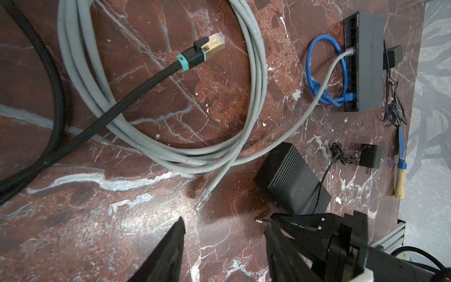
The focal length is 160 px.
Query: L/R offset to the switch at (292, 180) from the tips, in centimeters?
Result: right by 9.6
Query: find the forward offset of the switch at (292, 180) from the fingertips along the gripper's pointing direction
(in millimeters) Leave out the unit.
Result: 110
